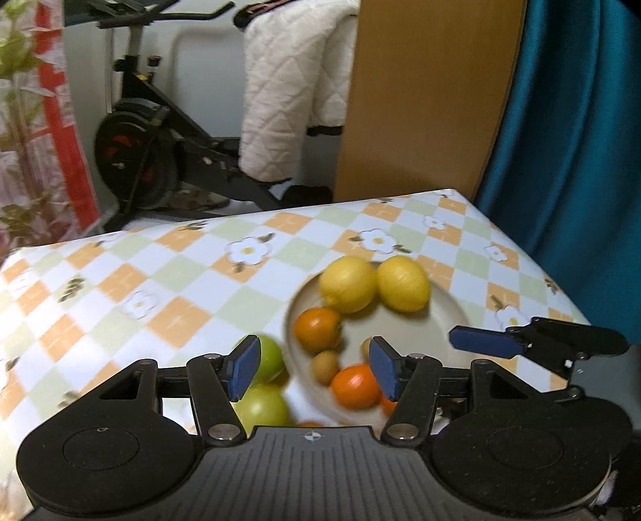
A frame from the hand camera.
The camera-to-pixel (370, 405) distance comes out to 238 millimeters.
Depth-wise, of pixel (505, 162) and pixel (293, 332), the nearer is pixel (293, 332).
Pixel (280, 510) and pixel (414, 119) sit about 622 millimeters from each other.
